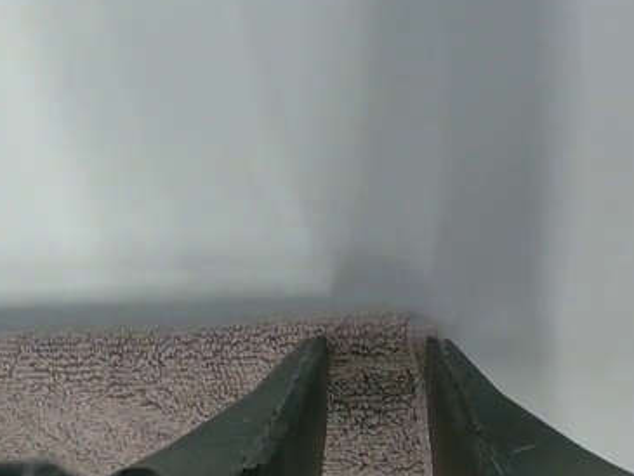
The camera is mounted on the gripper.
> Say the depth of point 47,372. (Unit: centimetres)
Depth: 16.9 centimetres.
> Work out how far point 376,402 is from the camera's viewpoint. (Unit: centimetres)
The depth is 16.0 centimetres.
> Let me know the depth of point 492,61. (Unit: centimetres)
Looks like 13.6 centimetres.
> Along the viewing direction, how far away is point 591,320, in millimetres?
144 millimetres, roughly.
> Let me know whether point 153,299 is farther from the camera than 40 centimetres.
no
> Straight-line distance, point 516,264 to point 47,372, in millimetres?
Around 116 millimetres.
